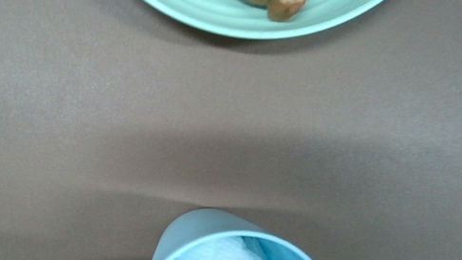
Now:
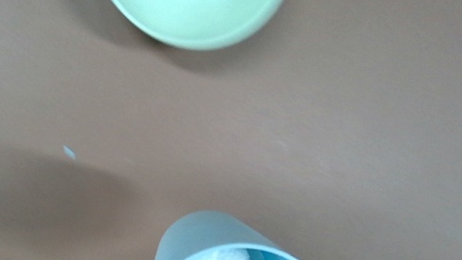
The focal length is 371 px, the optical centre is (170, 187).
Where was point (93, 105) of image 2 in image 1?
out of view
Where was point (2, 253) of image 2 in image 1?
out of view
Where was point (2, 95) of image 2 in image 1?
[457, 251]
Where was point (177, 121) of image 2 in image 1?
out of view
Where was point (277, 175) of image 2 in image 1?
out of view
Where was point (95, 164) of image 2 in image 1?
out of view
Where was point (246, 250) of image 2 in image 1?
moved
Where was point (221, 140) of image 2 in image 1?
out of view
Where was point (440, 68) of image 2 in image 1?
out of view
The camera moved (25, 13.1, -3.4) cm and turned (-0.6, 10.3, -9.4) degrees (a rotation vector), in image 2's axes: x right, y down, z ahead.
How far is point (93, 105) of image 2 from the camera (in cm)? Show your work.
In image 1: out of view, so can't triangulate
Estimated depth ≈ 29.3 cm
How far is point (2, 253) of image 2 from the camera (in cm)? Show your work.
In image 1: out of view, so can't triangulate
Estimated depth ≈ 30.5 cm
